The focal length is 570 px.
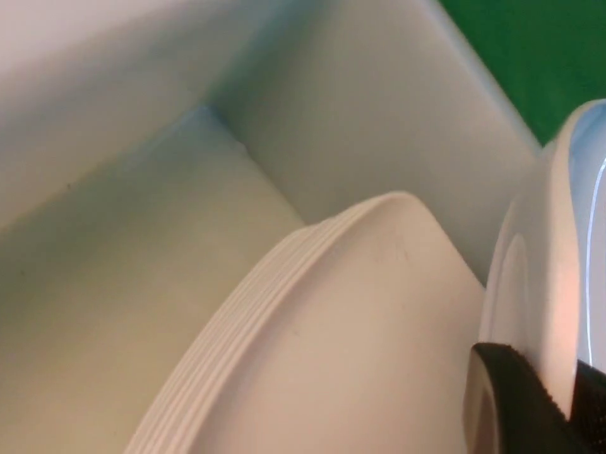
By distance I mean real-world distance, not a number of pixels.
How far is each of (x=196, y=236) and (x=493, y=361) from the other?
238mm

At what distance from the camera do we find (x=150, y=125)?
0.945 feet

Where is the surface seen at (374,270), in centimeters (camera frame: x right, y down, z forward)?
(3.5, 2.1, 27.5)

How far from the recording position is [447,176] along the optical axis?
11.89 inches

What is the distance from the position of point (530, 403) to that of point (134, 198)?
249 millimetres

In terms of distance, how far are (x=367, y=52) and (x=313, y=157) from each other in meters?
0.071

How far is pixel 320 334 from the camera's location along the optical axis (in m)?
0.241

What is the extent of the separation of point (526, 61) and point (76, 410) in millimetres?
265

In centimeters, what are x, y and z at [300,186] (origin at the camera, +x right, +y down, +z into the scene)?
(-0.2, -2.4, 34.8)

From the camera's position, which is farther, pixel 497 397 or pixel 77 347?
pixel 77 347

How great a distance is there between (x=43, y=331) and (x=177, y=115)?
130mm

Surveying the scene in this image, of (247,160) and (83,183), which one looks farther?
(247,160)

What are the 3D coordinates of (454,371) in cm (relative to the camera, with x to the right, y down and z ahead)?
(7.9, 7.5, 29.4)

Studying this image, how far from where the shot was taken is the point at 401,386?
268mm

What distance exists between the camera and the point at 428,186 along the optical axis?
30.9 cm

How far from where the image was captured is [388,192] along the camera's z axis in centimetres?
32.0

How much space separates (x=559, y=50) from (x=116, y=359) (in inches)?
10.05

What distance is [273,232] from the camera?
1.152 ft

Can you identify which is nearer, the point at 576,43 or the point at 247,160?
the point at 576,43

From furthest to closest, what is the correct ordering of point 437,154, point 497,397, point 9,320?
point 437,154, point 9,320, point 497,397

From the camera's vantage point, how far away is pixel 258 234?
0.343 m

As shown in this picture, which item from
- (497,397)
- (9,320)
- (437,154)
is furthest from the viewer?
(437,154)

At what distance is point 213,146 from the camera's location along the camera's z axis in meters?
0.345
